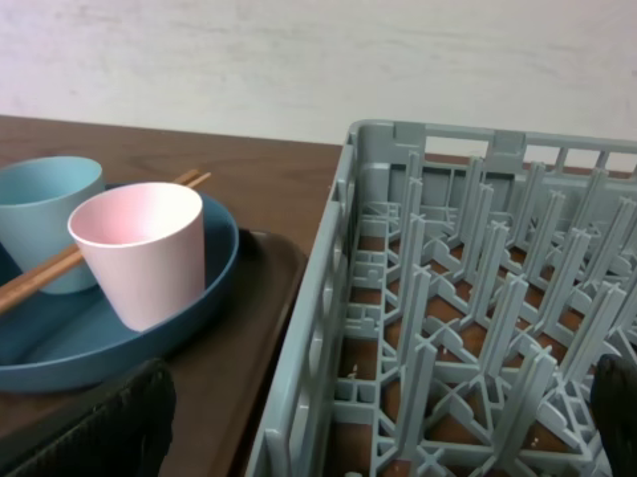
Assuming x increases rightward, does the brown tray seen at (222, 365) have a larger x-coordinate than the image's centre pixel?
No
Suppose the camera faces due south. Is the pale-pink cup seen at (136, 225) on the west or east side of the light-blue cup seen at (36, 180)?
West
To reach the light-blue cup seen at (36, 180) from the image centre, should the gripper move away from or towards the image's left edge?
Towards
